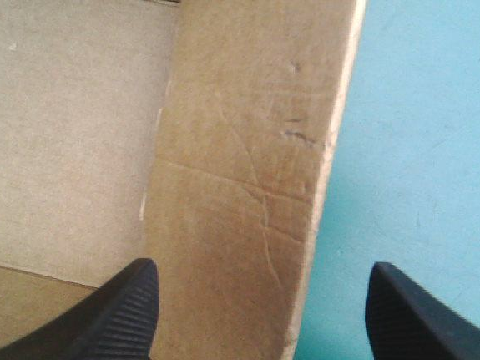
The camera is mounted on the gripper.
Prompt: fingertips to the teal-green cover at (442,126), full move in tool frame pls
(Unit: mm) A rough figure will do. Format: JSON Positive means right and up and forward.
Response: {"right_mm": 98, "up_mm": 22, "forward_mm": 117}

